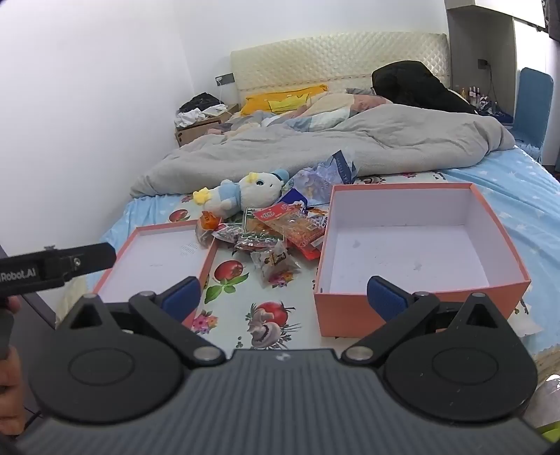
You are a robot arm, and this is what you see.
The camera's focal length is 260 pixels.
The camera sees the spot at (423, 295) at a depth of 8 centimeters.
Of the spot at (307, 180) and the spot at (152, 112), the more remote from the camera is the spot at (152, 112).
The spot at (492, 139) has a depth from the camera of 73 centimeters.
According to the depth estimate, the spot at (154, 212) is 86 centimeters from the camera.
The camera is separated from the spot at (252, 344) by 41 centimeters.
